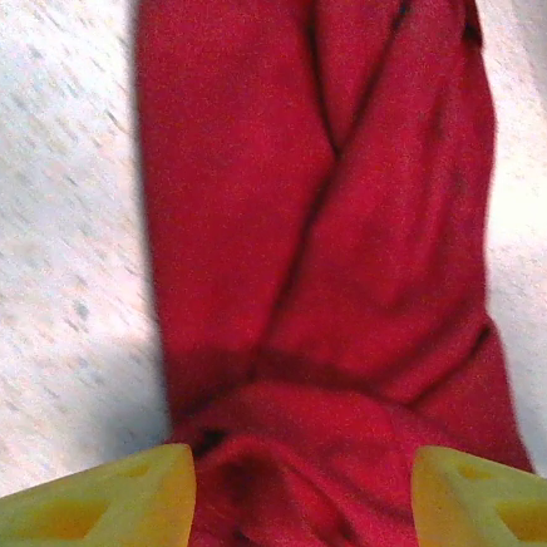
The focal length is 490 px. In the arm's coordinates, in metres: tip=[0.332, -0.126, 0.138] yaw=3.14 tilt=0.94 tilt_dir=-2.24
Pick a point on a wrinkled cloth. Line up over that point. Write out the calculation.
Wrinkled cloth: at (315, 127)
Where the gripper would land: (92, 434)
Gap right in the image: about 0.099 m
Gap up in the image: about 0.161 m
Image right, in the arm's axes = (cos(yaw), sin(yaw)) = (cos(3.14), sin(3.14)) = (-1.000, 0.002)
Image up, in the arm's axes = (-sin(yaw), cos(yaw)) = (-0.002, -1.000)
Move = gap right * image right + gap up * image up = 0.099 * (-1.000, 0.002) + 0.161 * (-0.002, -1.000) = (-0.099, -0.161) m
Goal = tip + move = (0.332, -0.126) + (-0.099, -0.161) = (0.233, -0.287) m
Length of the move = sqrt((-0.099)^2 + (-0.161)^2) = 0.189 m
Lined up already (within 0.02 m)? 0.189 >= 0.02, so no
